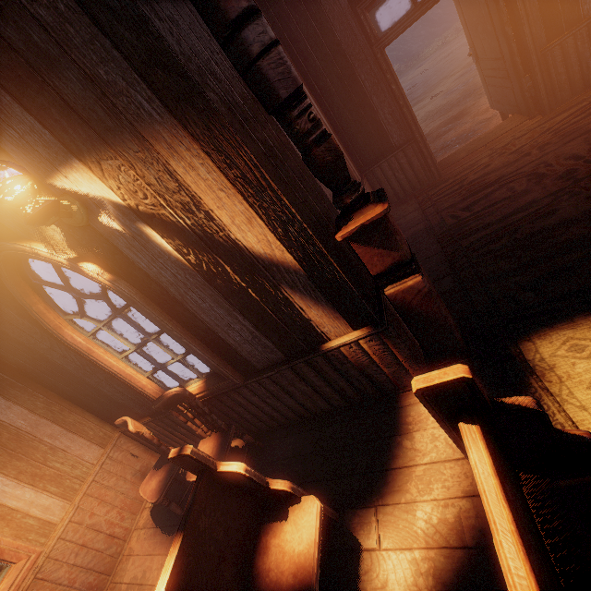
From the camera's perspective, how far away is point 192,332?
2.69 m

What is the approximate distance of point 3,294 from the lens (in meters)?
2.71

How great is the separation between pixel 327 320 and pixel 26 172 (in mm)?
2297

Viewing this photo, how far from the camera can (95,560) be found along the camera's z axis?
11.1 feet

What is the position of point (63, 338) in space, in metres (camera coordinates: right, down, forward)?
(-2.25, 0.42, 2.86)

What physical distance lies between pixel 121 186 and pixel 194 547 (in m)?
2.25

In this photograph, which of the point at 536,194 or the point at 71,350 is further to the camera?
the point at 536,194

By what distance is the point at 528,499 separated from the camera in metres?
1.36

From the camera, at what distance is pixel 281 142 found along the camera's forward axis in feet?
7.34

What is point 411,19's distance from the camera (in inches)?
159

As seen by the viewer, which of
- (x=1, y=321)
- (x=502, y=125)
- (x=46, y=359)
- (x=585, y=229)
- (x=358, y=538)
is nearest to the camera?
(x=358, y=538)

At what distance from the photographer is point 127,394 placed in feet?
11.6

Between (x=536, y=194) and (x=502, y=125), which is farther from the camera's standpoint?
(x=502, y=125)

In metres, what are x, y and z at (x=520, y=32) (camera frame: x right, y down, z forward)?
(3.05, -3.56, 4.01)

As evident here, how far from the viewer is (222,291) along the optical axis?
2332mm

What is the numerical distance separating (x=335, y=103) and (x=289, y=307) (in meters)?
4.13

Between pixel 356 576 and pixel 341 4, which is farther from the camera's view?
pixel 341 4

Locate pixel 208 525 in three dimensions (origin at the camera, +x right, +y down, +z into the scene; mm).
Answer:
(-547, 1445, 1854)

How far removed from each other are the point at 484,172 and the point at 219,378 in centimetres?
474

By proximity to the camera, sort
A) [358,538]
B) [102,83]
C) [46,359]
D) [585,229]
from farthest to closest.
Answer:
[46,359] → [585,229] → [358,538] → [102,83]

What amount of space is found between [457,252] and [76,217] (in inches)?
149

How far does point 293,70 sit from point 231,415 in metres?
3.25

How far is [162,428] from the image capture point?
3859 millimetres
